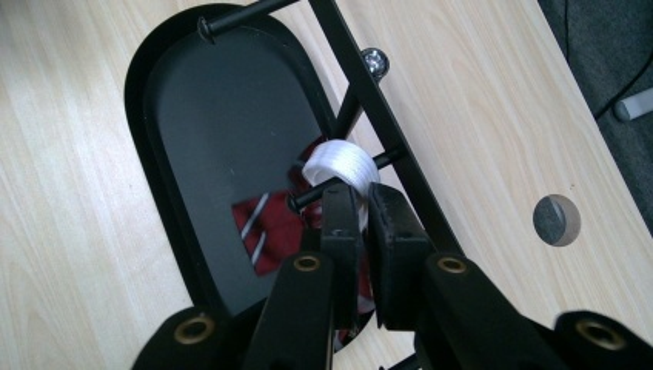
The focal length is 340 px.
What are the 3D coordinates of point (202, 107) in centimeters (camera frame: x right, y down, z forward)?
(-10.8, -6.8, 29.2)

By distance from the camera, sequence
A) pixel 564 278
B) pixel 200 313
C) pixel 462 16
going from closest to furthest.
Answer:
pixel 200 313 → pixel 564 278 → pixel 462 16

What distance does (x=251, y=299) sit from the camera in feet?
0.92

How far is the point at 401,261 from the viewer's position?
0.07m

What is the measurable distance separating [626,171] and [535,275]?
3.829ft

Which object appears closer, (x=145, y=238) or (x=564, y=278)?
(x=145, y=238)

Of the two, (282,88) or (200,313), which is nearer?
(200,313)

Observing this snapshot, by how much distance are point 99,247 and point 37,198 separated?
6.5 centimetres

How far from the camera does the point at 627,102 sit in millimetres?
1104

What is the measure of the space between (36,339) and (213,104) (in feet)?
0.77

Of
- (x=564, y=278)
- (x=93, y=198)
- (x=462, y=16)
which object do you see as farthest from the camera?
(x=462, y=16)

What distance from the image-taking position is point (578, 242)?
0.31 m

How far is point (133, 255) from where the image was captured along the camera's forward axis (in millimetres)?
275

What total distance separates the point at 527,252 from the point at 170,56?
1.209 ft

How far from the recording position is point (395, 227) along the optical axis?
7.7 cm

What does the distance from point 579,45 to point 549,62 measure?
44.67 inches

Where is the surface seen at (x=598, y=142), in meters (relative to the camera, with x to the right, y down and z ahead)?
(0.269, -0.042, 0.328)

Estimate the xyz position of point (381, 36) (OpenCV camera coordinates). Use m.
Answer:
(0.053, -0.142, 0.319)

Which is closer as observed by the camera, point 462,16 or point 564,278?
point 564,278

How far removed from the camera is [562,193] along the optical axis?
318 millimetres

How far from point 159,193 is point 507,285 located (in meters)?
0.32

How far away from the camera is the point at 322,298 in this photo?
59 millimetres

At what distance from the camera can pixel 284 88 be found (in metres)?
0.30
